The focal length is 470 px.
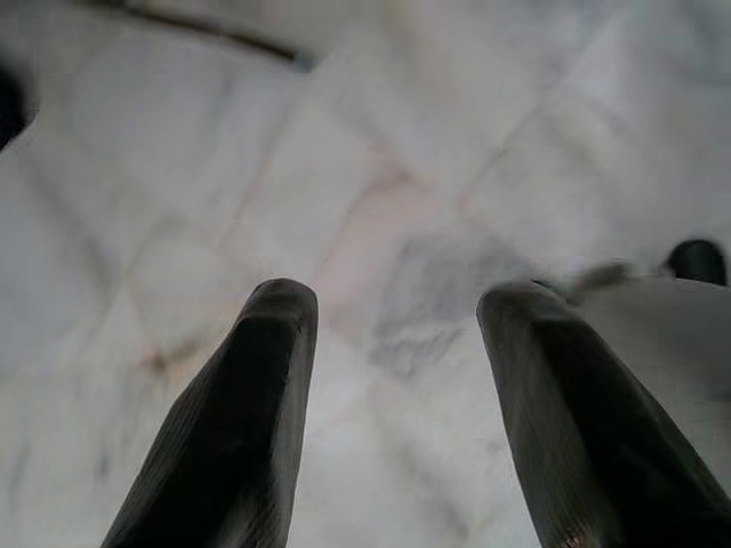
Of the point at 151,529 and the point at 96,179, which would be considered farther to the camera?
the point at 96,179

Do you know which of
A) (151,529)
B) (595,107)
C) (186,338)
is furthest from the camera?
(186,338)

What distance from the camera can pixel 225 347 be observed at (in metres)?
0.069

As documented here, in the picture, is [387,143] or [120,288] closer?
[387,143]

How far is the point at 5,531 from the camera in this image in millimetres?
835

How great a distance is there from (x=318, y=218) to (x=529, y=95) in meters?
0.326

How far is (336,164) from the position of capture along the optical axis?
2.133ft

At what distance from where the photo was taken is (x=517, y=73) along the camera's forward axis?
1.959ft

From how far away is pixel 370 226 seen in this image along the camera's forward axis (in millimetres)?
640

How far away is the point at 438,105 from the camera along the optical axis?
2.025ft

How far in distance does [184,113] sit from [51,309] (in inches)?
16.77

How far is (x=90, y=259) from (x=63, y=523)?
1.565 ft

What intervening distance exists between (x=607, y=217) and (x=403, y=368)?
33.0 centimetres

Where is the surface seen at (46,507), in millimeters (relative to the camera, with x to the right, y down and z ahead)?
(-582, 424, 823)

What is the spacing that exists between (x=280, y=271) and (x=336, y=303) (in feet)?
0.320

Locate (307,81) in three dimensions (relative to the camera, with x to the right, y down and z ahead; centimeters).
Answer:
(-9.0, -27.9, 67.0)

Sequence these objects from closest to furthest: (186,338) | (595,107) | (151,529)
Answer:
1. (151,529)
2. (595,107)
3. (186,338)

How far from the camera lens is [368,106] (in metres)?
0.637

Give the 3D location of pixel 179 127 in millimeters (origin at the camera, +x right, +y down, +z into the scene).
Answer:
(-330, -253, 798)

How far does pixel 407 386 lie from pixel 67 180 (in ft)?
2.333

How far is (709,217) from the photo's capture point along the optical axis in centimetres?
55.8

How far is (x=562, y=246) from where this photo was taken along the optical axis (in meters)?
0.593

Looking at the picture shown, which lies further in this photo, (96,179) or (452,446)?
(96,179)
